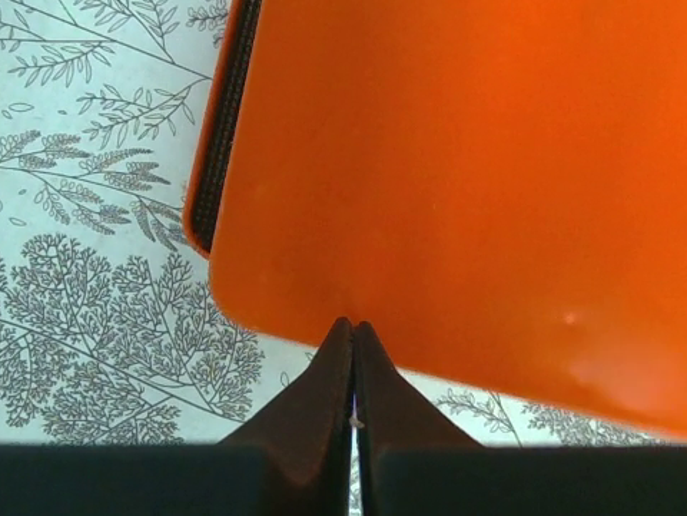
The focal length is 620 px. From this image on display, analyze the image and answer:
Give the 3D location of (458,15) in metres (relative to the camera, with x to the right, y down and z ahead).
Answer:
(0.030, -0.063, 0.159)

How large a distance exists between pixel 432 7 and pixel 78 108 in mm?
151

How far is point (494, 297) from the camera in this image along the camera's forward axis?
0.528 ft

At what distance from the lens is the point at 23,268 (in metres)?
0.25

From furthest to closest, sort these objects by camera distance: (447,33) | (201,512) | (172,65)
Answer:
1. (172,65)
2. (447,33)
3. (201,512)

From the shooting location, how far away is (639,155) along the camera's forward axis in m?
0.16

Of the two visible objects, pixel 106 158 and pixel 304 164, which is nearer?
pixel 304 164

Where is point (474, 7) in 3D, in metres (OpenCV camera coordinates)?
(0.034, -0.065, 0.158)

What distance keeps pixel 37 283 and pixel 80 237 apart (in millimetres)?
25

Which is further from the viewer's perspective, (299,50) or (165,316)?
(165,316)

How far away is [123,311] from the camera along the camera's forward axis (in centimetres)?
24.6

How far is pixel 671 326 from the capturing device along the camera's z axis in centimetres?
16.0

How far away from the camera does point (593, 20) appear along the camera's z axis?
15.7 centimetres

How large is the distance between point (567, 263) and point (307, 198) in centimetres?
7.1

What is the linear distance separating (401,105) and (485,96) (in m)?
0.02

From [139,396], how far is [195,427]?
0.03 metres

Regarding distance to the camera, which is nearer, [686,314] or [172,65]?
[686,314]

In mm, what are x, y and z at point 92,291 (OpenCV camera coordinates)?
(-99, 13, 246)

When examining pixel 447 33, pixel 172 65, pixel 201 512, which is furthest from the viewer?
pixel 172 65

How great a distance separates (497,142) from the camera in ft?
0.52

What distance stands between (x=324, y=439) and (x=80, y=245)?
19.3 centimetres

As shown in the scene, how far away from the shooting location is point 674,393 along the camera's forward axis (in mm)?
160

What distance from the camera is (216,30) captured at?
23.5cm
